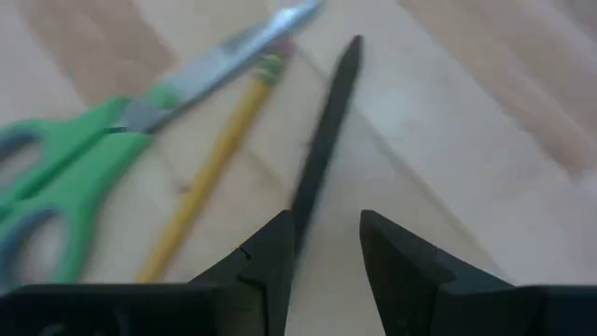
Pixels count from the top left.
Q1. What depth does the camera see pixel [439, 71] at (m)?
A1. Estimated at 0.124 metres.

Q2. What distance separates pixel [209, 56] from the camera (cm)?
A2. Depth: 13.4 centimetres.

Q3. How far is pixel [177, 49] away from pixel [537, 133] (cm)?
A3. Just about 15.5 centimetres.

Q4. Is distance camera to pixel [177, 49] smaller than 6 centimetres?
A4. no

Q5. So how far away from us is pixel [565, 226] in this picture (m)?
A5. It's roughly 0.114 metres from the lens.

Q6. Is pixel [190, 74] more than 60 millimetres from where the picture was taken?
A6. yes

